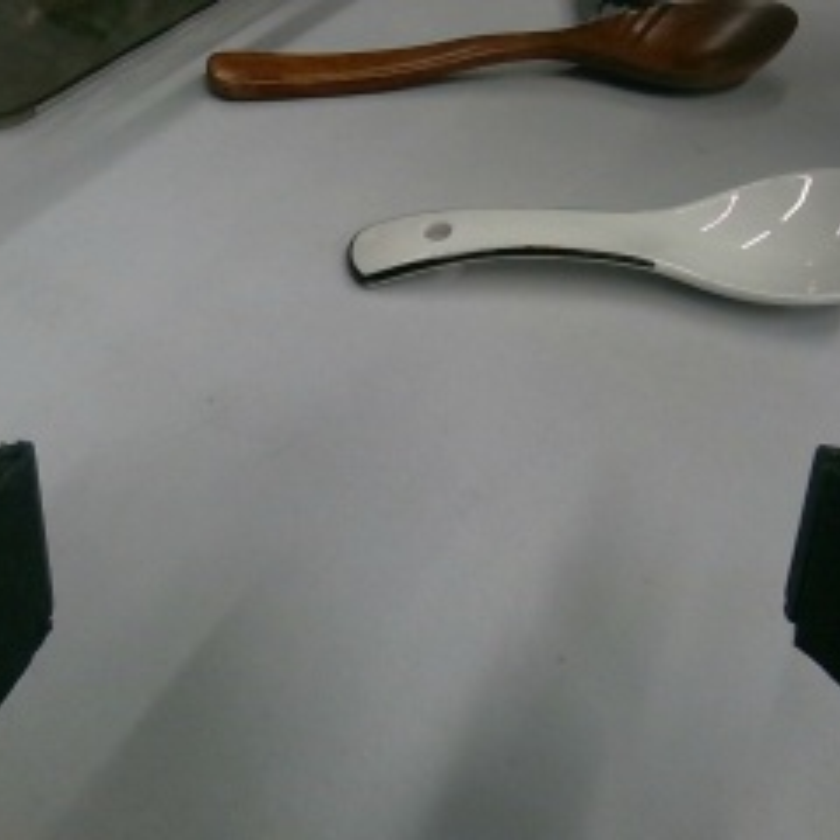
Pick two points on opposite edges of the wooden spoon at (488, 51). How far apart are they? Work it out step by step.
Real size ~ 17.2 cm
Endpoints: (211, 57), (785, 45)
Apparent size = sqrt((785 - 211)**2 + (57 - 45)**2) = 574 px
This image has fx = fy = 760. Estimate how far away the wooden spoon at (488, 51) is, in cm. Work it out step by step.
Distance = focal length * real size / apparent size = 760 * 17.2 / 574 = 22.8 cm
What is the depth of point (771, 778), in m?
0.121
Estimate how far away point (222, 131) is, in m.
0.205
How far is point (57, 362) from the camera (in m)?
0.155
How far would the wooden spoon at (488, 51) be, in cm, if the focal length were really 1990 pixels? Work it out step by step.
Distance = focal length * real size / apparent size = 1990 * 17.2 / 574 = 59.6 cm
